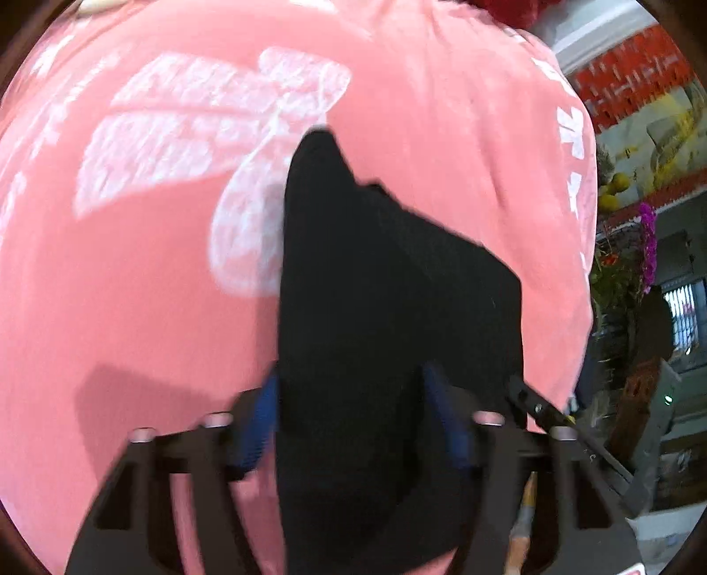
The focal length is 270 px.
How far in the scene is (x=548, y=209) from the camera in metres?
0.350

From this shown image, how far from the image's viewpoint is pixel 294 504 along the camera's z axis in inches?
3.95

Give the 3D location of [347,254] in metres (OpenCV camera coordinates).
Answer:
(-0.004, -0.021, 0.144)

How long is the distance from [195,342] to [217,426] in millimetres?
56

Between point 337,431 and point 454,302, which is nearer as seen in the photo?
point 337,431

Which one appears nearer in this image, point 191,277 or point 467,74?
point 191,277

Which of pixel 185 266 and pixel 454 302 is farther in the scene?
pixel 454 302

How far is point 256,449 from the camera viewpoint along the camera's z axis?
0.073 m

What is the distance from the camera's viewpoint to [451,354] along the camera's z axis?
0.160 metres

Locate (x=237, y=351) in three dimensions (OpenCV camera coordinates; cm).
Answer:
(-5.8, 2.7, 12.4)

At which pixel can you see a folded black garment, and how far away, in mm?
[380,283], 148 mm

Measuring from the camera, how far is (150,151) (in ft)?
0.389

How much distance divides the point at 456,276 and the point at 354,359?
0.320 ft

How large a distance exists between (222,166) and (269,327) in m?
0.102

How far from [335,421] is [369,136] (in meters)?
0.217

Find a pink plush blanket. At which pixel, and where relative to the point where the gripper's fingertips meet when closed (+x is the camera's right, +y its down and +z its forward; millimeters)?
(133,288), offset (-113, -39, -25)

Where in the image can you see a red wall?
[636,102]

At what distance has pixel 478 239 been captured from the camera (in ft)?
0.885

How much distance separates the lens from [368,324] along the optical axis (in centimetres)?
13.8

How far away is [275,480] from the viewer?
0.391ft
